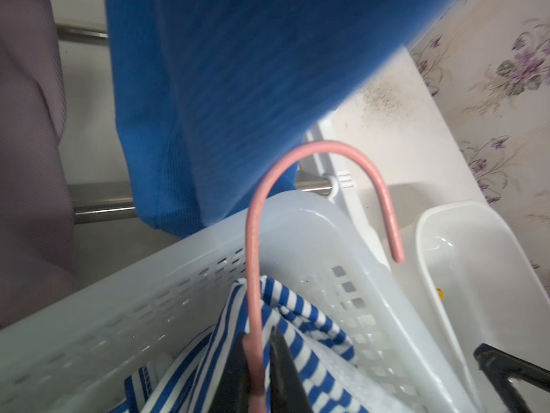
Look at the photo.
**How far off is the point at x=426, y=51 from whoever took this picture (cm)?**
around 55.1 cm

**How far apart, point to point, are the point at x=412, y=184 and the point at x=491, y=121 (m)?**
around 0.254 m

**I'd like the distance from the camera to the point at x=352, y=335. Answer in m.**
around 0.156 m

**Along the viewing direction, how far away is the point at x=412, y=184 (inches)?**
around 14.3 in

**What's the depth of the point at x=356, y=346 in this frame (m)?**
around 0.157 m

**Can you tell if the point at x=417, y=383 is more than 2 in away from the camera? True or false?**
true

